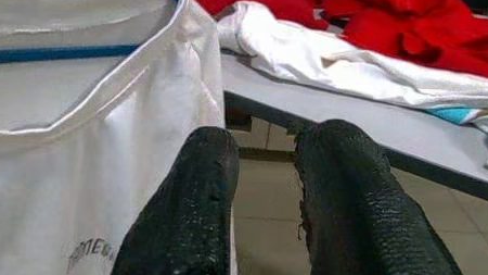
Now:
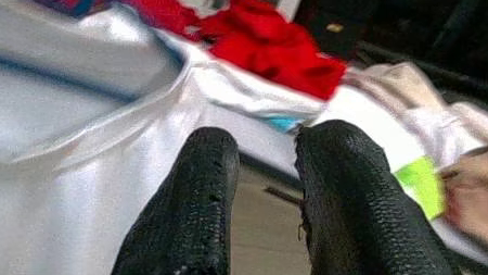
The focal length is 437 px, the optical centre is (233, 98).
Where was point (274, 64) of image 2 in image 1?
[429, 43]
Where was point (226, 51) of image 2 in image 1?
[364, 34]
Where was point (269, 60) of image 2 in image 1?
[419, 38]
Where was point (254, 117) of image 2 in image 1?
[418, 110]
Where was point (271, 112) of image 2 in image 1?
[440, 102]
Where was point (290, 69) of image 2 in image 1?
[448, 45]
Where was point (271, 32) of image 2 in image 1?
[413, 2]
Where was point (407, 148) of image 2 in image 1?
out of view
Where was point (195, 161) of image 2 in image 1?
on the gripper
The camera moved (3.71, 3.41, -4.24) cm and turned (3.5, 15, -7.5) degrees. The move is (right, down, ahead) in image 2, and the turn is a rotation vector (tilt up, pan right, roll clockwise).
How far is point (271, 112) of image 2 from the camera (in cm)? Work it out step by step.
In image 1: (440, 102)
Lens distortion: small
Without the rotation = (440, 102) rotated by (-3.5, -15, 7.5) degrees = (310, 145)
Disparity in x = 310 - 271 = 39 px
Pixels from centre = 310 - 233 = 77 px
Depth = (focal length * move right - pixels from centre * move ahead) / disparity = (437 * 3.71 - 77 * (-4.24)) / 39 = (1621.27 - (-326.48)) / 39 = 1947.75 / 39 = 49.9 cm
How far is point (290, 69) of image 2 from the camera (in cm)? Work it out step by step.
In image 1: (448, 45)
Lens distortion: small
Without the rotation = (448, 45) rotated by (-3.5, -15, 7.5) degrees = (322, 94)
Disparity in x = 322 - 290 = 32 px
Pixels from centre = 322 - 233 = 89 px
Depth = (focal length * move right - pixels from centre * move ahead) / disparity = (437 * 3.71 - 89 * (-4.24)) / 32 = (1621.27 - (-377.36)) / 32 = 1998.63 / 32 = 62.5 cm
